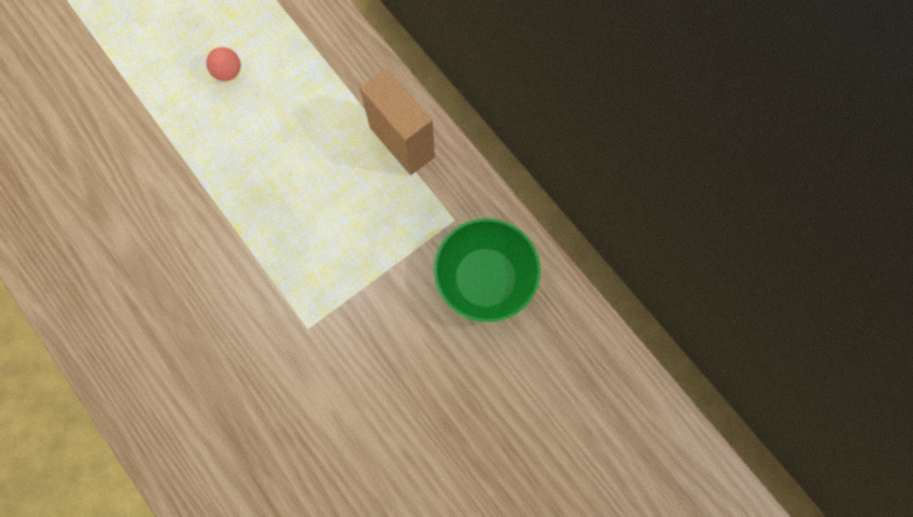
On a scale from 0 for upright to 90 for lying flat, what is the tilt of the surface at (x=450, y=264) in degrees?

35

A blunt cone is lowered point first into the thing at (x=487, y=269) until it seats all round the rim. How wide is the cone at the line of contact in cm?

11.7

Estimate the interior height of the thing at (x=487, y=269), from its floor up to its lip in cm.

4.1

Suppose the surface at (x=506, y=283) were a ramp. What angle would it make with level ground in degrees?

0

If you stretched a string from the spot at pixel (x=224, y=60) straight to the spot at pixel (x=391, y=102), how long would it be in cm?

24.5

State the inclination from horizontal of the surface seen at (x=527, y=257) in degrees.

63

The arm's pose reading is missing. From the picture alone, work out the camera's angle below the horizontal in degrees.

75

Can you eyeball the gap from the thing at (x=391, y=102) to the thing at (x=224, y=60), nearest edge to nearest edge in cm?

18.1

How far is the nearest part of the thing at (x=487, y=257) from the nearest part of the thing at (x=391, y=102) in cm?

9.9

